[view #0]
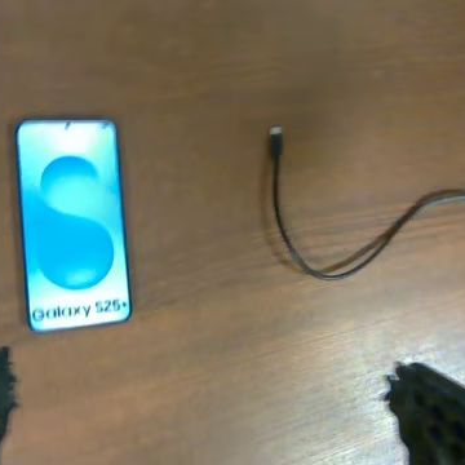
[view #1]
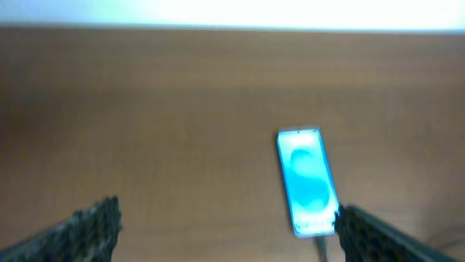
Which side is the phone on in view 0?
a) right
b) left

b

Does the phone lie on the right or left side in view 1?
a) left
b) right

b

